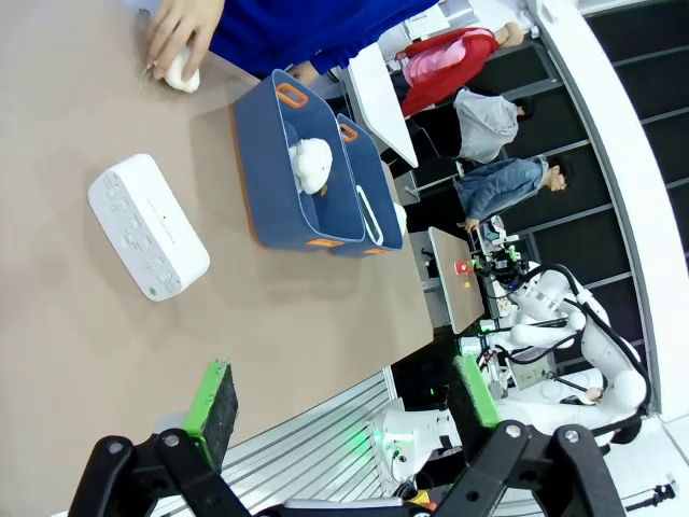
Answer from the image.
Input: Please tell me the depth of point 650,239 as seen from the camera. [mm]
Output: 3232
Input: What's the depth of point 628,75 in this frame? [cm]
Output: 306.7
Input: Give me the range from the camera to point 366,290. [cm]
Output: 83.8
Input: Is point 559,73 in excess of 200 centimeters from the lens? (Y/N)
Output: Y
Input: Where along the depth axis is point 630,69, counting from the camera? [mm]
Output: 3037
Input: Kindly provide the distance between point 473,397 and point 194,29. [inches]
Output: 19.9
